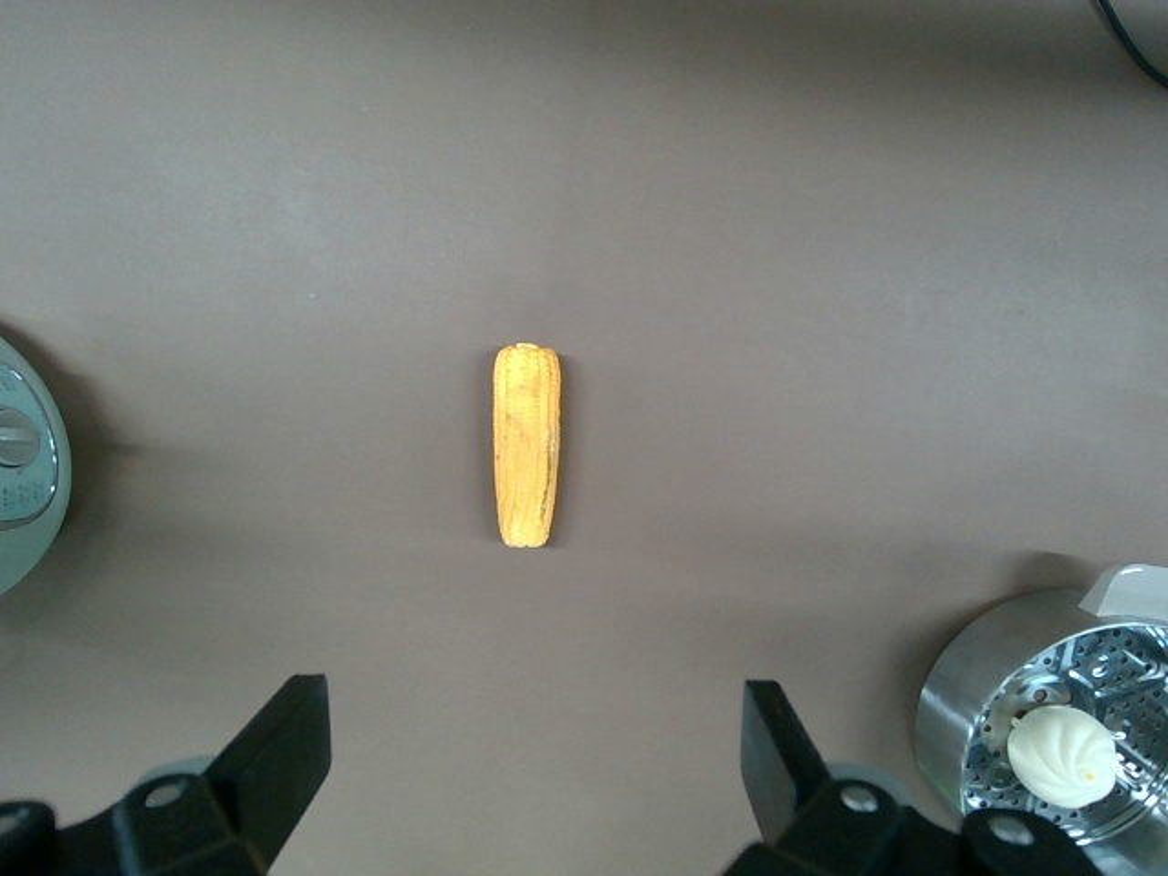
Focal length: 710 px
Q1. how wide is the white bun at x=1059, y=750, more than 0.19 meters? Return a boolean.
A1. False

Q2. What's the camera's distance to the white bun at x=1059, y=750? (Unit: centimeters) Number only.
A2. 55.3

